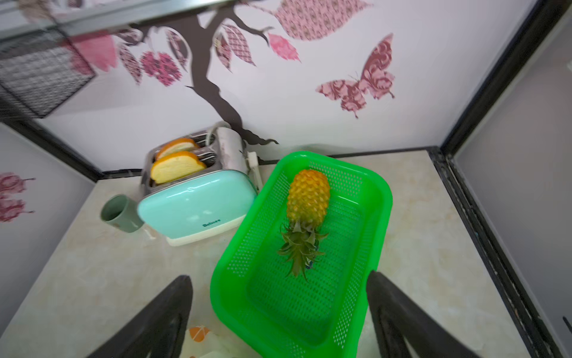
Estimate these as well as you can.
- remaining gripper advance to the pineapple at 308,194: 13 inches.
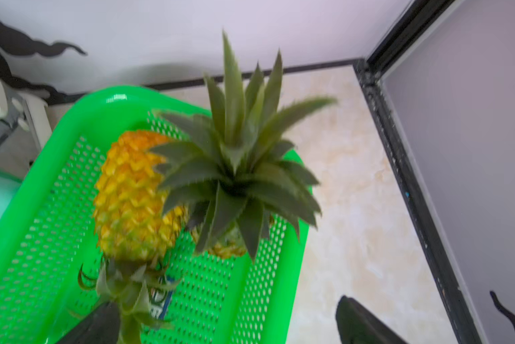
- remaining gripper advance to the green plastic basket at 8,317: 3 inches.
